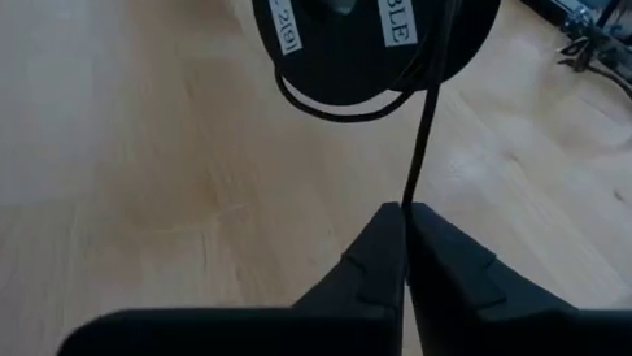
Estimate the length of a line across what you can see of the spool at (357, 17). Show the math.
Physical size ≈ 7.0 cm
Edges: (255, 17), (495, 17)
Apparent size = 495 - 255 = 240 px
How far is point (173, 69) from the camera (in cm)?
23.0
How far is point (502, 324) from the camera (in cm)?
5.0
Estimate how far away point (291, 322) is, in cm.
3.5
